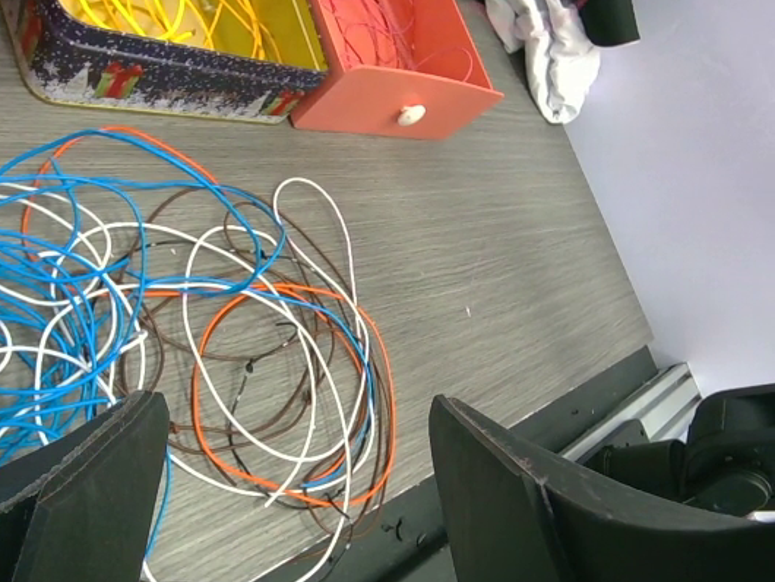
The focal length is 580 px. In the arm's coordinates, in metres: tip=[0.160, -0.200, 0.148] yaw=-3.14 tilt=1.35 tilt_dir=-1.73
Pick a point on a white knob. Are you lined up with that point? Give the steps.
White knob: at (411, 114)
Going straight down, the gripper lands at: (111, 487)
Error right in the picture ~ 0.168 m
Error up in the picture ~ 0.282 m
Picture right, in the arm's axes = (cos(yaw), sin(yaw)) = (cos(-3.14), sin(-3.14)) = (-1.000, -0.002)
Picture up, in the arm's axes = (-sin(yaw), cos(yaw)) = (0.002, -1.000)
Move = error right * picture right + error up * picture up = 0.168 * (-1.000, -0.002) + 0.282 * (0.002, -1.000) = (-0.167, -0.282) m
New position = tip + move = (0.160, -0.200) + (-0.167, -0.282) = (-0.007, -0.482) m
Length of the move = sqrt((-0.167)**2 + (-0.282)**2) = 0.328 m
Lined up (within 0.02 m)? 0.328 >= 0.02, so no
